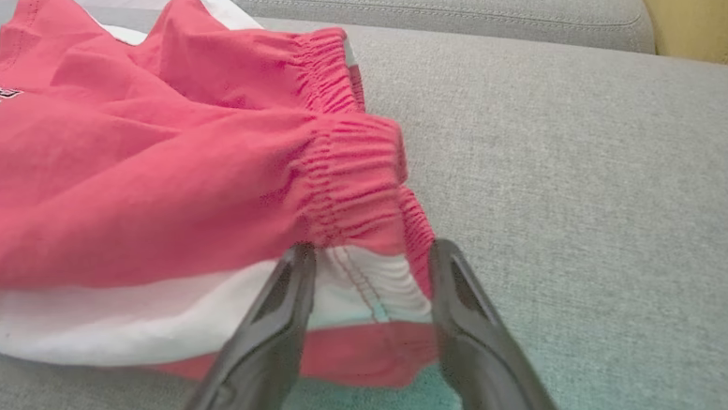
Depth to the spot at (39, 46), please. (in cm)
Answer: 28.8 cm.
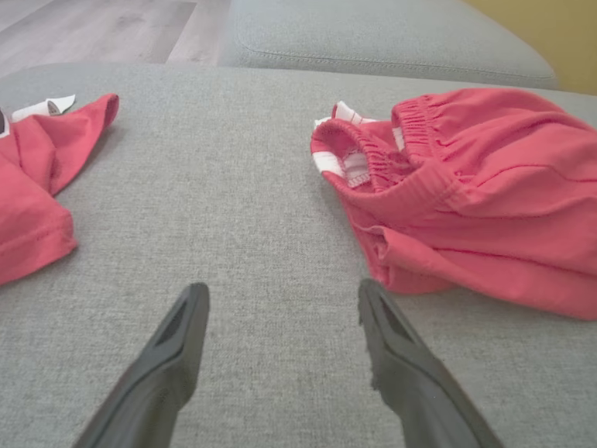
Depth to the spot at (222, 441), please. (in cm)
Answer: 12.8 cm.
